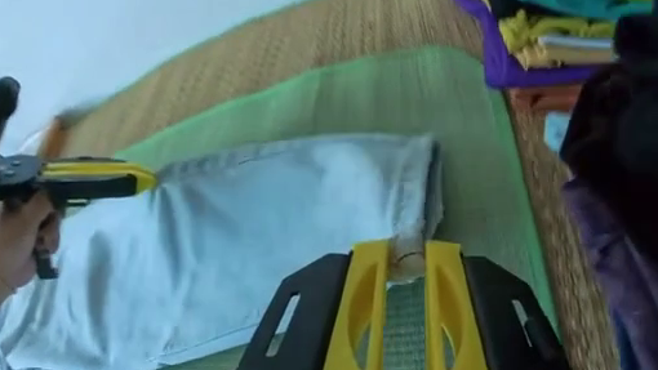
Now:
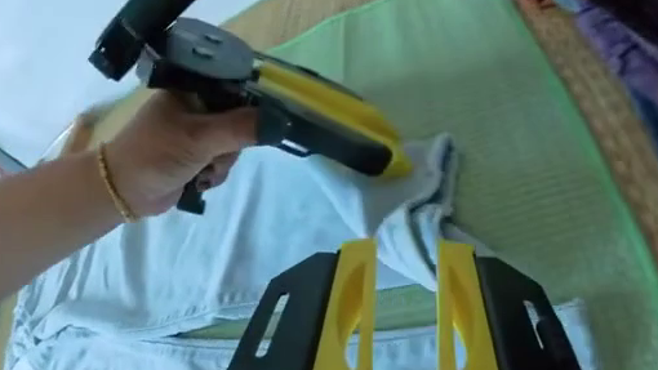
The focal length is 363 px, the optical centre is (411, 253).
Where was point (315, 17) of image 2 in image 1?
[292, 65]
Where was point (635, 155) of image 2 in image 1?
[594, 336]
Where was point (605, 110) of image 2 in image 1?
[572, 268]
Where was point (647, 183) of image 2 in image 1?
out of view
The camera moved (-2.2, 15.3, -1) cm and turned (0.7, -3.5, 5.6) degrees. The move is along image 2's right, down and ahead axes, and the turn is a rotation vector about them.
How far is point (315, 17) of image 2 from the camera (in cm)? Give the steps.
Same point in image 1: (292, 65)
Lens distortion: too large to triangulate
Depth ≈ 61.8 cm
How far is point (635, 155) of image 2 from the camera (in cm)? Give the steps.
Same point in image 1: (594, 336)
Lens distortion: too large to triangulate
Depth ≈ 29.6 cm
